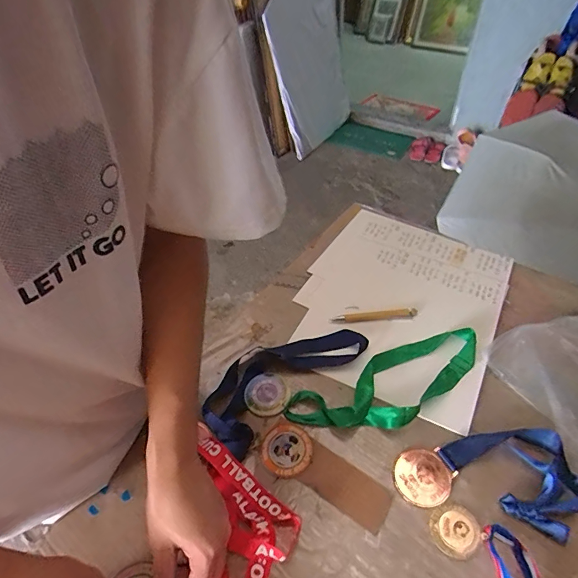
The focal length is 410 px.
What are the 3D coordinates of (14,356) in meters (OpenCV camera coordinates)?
(-0.185, 0.045, 0.274)

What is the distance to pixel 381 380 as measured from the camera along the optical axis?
21.05 inches

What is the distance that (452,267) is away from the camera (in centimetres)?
68.5

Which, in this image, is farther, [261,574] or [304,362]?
[304,362]

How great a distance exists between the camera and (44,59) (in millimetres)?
193

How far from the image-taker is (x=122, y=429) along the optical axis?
44.6 cm

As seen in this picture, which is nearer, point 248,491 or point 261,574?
point 261,574

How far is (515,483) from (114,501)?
45.3 cm

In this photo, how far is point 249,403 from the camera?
0.532 meters

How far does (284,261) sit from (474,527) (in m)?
1.532

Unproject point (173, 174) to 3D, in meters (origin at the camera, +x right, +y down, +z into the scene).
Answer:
(-0.084, -0.083, 0.295)

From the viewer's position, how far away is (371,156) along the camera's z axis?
2452mm

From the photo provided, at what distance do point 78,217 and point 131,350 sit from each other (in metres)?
0.160

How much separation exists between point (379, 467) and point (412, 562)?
0.100m

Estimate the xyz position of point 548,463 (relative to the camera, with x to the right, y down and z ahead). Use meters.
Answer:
(0.285, 0.192, 0.448)

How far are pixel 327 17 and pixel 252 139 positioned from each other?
8.510 ft

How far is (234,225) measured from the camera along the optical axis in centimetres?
34.0

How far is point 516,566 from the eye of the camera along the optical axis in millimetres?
400

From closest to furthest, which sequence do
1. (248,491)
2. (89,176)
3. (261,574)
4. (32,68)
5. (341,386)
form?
1. (32,68)
2. (89,176)
3. (261,574)
4. (248,491)
5. (341,386)

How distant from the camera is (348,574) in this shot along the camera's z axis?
0.416 metres

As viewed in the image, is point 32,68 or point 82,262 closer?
point 32,68

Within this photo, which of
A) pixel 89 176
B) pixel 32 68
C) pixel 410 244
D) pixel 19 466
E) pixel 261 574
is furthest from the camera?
pixel 410 244

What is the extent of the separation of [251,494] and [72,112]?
411 millimetres
